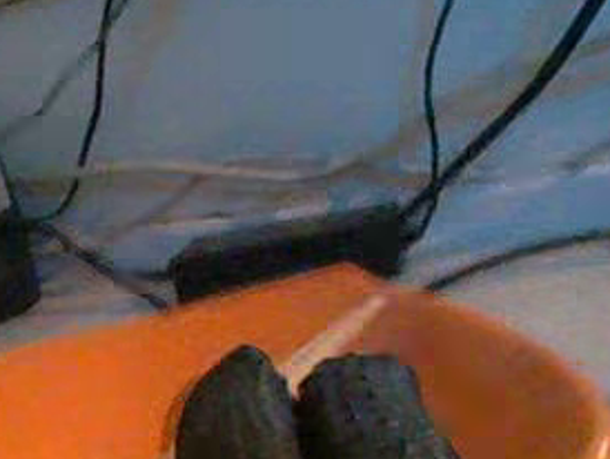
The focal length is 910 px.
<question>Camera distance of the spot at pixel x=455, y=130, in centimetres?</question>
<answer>49.6 cm</answer>
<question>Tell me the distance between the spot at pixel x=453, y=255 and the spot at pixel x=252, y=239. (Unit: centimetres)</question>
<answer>11.0 cm</answer>
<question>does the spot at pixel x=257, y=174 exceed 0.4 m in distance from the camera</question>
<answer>yes</answer>
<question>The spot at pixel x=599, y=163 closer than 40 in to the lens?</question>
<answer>yes</answer>
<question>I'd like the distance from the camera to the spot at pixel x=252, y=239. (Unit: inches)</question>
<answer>20.1 in</answer>
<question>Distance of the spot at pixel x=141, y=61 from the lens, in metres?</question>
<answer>0.556 m</answer>
